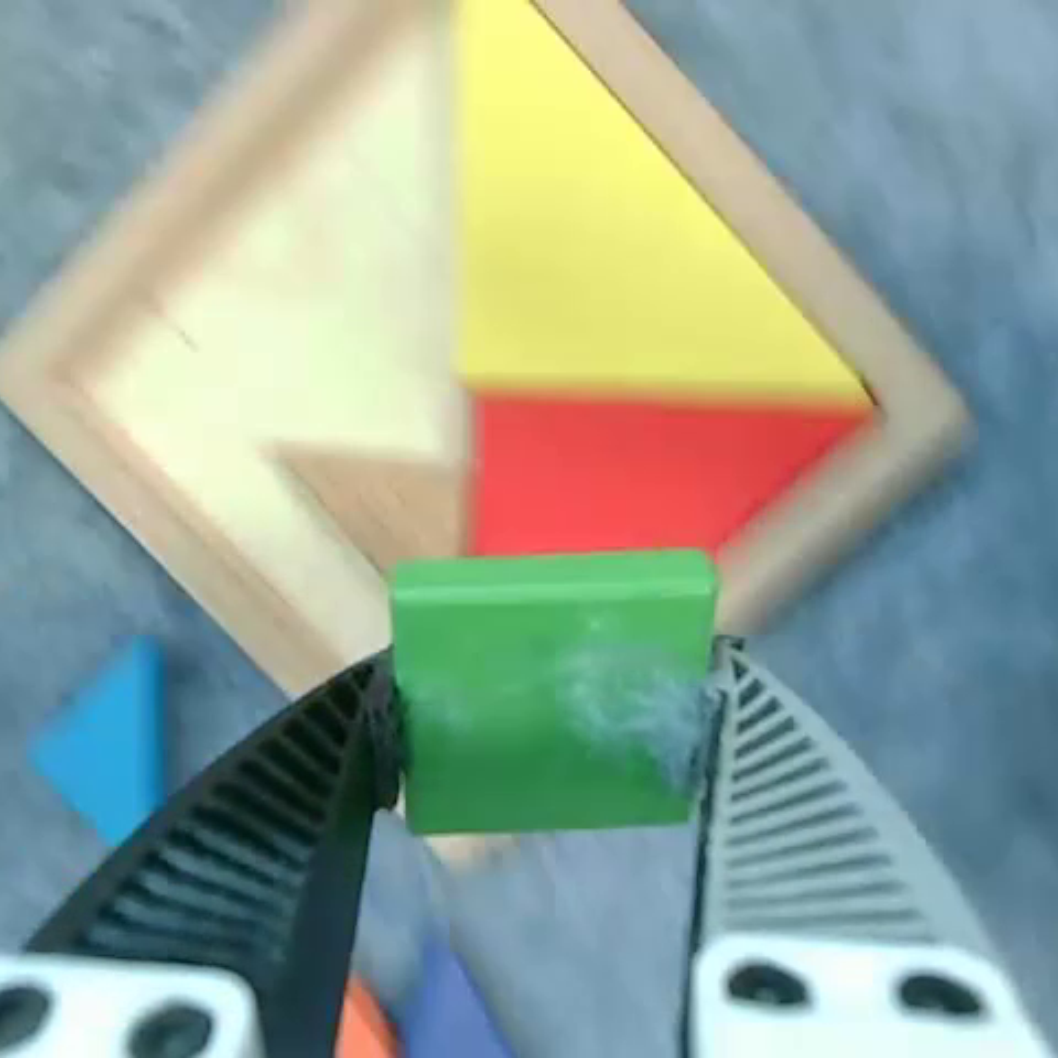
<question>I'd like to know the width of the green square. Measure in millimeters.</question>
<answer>Roughly 35 millimeters</answer>
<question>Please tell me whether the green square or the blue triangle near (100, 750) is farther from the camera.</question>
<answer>The blue triangle</answer>
